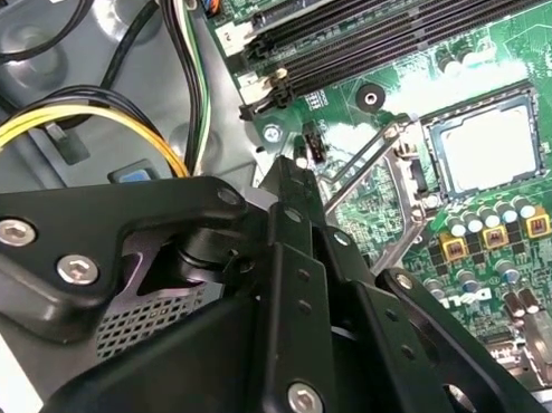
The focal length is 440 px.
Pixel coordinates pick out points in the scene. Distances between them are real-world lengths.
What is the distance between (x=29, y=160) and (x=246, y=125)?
0.110 metres

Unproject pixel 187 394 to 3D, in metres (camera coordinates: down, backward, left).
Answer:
(0.027, -0.063, 0.013)

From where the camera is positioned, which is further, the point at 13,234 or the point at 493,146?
the point at 493,146

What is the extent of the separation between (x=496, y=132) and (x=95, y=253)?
166mm

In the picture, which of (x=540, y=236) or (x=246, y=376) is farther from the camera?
(x=540, y=236)

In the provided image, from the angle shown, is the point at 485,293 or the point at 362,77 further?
the point at 485,293

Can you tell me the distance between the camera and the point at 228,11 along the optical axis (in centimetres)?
17.1

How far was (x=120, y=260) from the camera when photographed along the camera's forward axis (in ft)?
0.260

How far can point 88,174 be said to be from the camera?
22.6 cm

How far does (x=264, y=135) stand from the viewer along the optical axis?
195 mm

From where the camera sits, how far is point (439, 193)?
8.03 inches

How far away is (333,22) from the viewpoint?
0.551 feet

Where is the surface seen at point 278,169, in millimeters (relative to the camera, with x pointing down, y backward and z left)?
(-13, -153, -1)

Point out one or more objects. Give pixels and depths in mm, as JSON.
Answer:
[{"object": "socket", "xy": [418, 171], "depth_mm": 199}, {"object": "cpu", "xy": [483, 146], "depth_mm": 186}]

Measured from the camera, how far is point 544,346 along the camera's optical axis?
22.0 centimetres

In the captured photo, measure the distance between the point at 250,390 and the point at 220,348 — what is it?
0.033 ft

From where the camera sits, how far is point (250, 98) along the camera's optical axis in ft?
0.557

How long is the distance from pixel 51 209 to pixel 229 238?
0.142 ft
